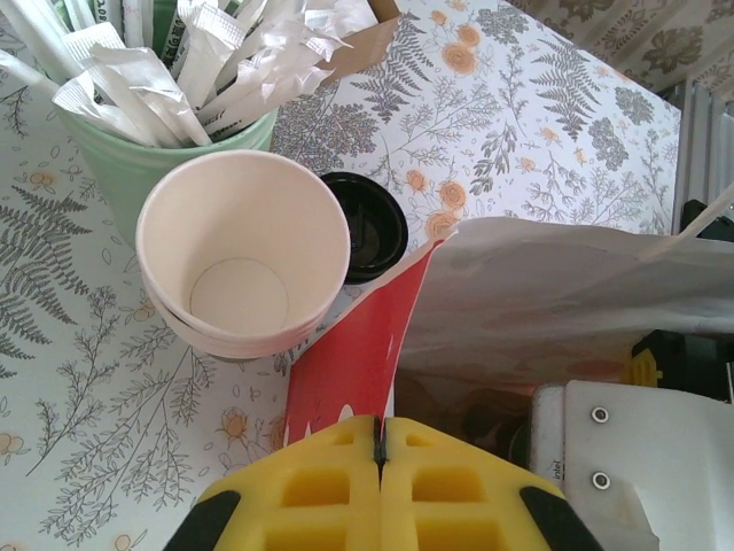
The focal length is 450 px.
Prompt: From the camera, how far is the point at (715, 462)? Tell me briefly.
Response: Estimated at 0.14 meters.

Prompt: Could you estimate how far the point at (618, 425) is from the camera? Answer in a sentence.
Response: The point at (618, 425) sits about 0.15 meters away.

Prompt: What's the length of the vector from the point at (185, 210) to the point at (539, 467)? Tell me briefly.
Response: About 0.19 meters, straight-line.

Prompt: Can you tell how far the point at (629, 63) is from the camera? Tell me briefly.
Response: 0.63 meters or so.

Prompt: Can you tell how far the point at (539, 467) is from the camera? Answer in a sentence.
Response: It's roughly 0.15 meters from the lens.

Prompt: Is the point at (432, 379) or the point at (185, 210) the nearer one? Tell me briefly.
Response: The point at (185, 210), by the look of it.

